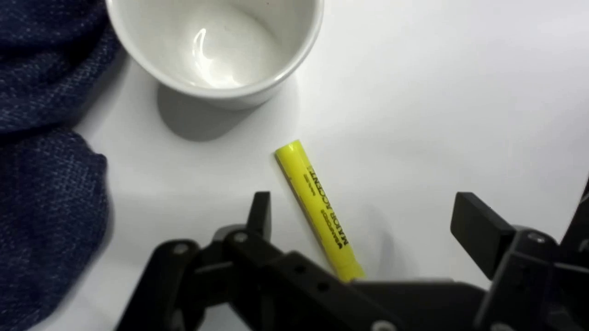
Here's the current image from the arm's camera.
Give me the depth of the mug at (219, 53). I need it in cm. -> 23.1
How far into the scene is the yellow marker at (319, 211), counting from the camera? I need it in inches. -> 8.9
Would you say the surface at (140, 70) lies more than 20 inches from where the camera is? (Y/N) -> N
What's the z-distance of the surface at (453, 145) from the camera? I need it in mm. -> 254
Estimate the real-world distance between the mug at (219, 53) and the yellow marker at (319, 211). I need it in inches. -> 5.0
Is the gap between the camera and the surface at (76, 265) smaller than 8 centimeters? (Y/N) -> N
